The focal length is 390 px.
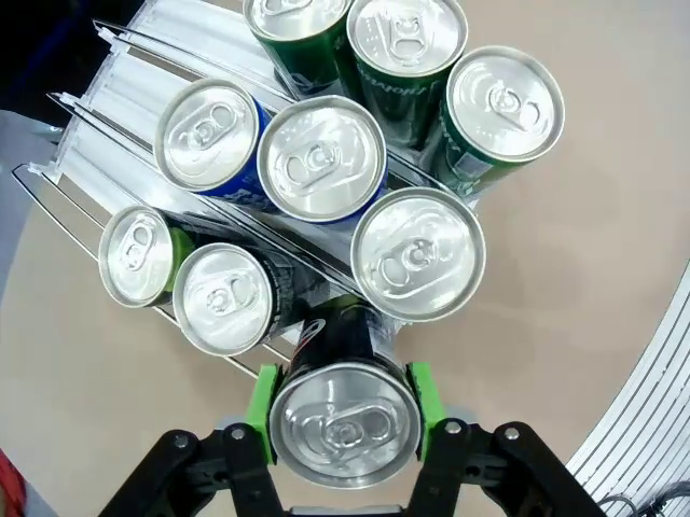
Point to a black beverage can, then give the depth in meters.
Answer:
(343,421), 0.114 meters

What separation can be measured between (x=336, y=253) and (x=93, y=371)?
0.275m

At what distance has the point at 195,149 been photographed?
6.09 inches

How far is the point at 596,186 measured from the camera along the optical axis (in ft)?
0.883

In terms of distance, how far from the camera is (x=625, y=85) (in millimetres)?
260

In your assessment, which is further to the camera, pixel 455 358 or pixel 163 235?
pixel 455 358

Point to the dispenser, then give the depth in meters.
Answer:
[163, 55], 0.298 meters

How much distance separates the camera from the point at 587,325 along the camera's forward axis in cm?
27.4

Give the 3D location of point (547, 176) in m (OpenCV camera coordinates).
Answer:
(0.159, -0.068, 0.273)

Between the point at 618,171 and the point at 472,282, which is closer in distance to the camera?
the point at 472,282

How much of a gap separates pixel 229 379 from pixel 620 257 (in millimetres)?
346

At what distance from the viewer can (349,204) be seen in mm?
147

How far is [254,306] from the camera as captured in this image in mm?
170

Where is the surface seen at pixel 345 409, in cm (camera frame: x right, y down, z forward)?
(0.0, 4.6, 11.3)

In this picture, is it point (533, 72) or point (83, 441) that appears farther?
point (83, 441)

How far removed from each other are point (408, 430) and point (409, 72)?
0.439 ft

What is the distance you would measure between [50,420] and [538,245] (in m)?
0.539

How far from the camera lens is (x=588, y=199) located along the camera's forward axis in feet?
0.887

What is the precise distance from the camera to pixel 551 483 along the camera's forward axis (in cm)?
7.6
